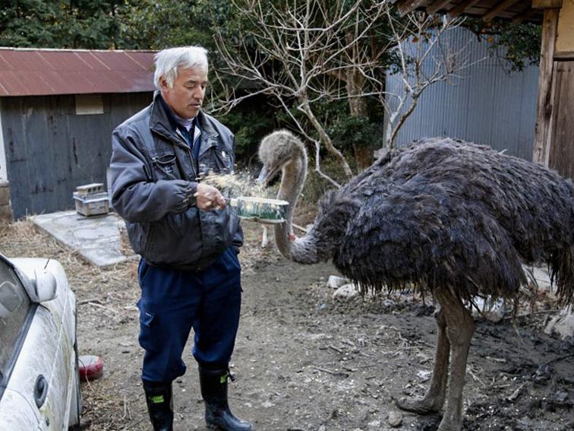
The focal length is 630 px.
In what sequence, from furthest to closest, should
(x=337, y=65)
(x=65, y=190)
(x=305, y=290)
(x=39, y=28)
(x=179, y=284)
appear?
(x=39, y=28), (x=65, y=190), (x=337, y=65), (x=305, y=290), (x=179, y=284)

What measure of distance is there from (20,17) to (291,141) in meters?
14.9

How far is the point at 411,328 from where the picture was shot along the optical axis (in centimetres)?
490

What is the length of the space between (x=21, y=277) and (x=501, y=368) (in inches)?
119

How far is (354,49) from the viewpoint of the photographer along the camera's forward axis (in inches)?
350

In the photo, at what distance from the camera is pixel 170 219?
9.13 ft

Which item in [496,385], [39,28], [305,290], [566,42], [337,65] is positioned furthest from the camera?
[39,28]

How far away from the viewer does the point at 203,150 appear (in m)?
2.97

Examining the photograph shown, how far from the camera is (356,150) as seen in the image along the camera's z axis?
10396mm

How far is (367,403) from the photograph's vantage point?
12.3 ft

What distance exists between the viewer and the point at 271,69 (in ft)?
38.0

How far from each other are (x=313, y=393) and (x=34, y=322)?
182 centimetres

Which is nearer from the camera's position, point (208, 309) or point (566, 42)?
point (208, 309)

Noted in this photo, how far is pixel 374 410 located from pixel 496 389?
814 mm

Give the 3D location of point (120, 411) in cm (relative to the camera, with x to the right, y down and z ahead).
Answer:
(-98, 115, 369)

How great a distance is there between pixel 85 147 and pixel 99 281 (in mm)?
6006

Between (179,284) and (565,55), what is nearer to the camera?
(179,284)

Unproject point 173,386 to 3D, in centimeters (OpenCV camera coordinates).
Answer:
(-72, 108, 398)

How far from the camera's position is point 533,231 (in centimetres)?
316

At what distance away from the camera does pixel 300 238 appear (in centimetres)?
352

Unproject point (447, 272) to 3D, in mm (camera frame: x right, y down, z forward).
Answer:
(756, 268, 2985)

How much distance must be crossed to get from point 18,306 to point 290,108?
9.41 m

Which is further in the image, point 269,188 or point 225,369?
point 269,188
